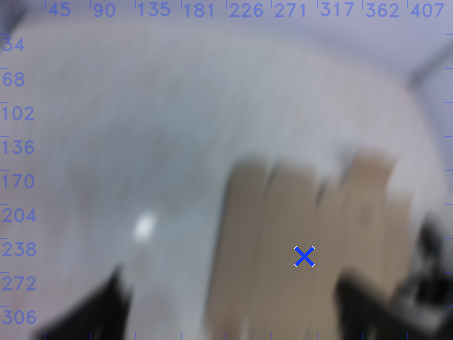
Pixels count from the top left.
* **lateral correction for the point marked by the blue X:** 4.2 inches right.
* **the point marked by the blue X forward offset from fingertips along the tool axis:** 6.8 inches.
